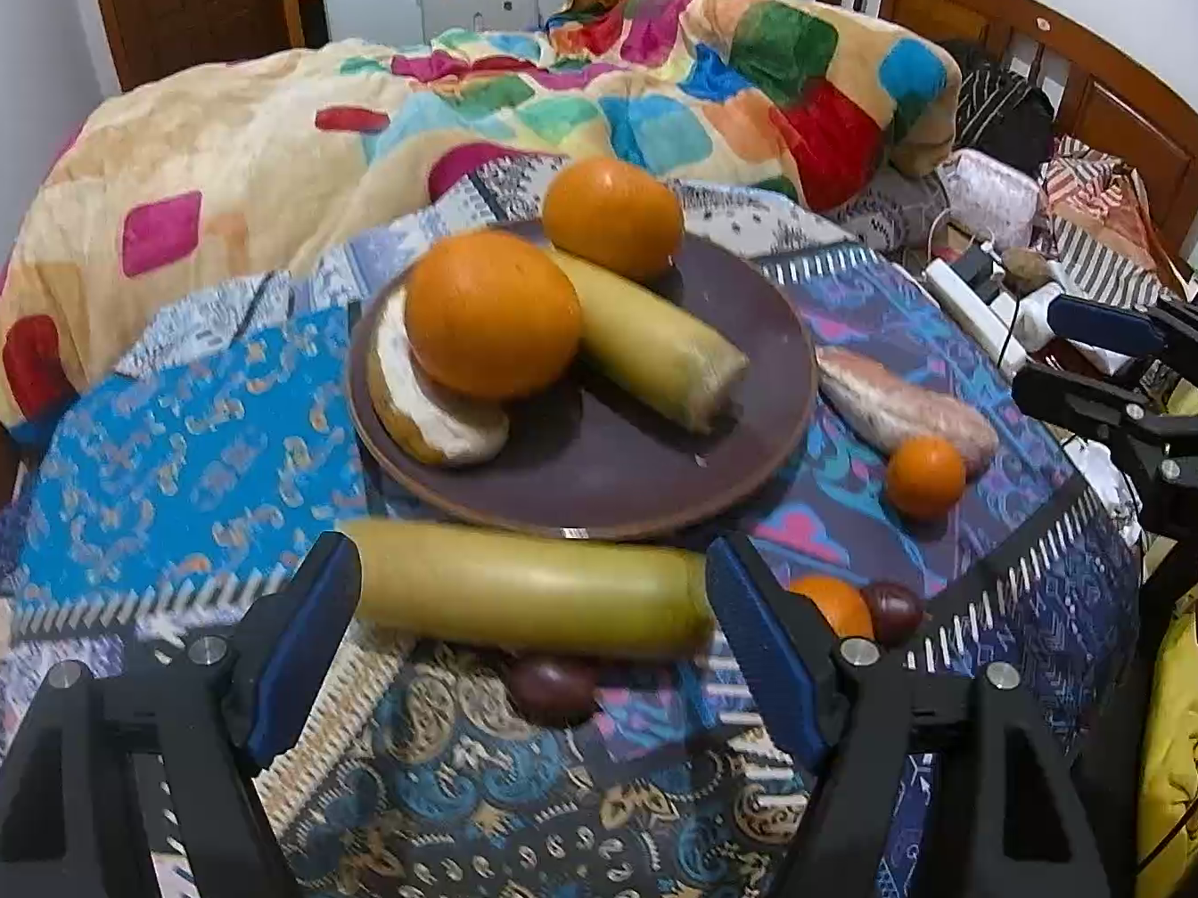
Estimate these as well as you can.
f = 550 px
Width-wise, the small orange at (610,214) comes in at 6 centimetres.
Out of the small orange at (610,214) and the colourful blanket at (213,173), the one further from the camera is the colourful blanket.
The segment joining the small orange at (610,214) and the colourful blanket at (213,173) has a length of 43 centimetres.
In camera coordinates, the brown plate at (589,462) has a depth of 19 centimetres.
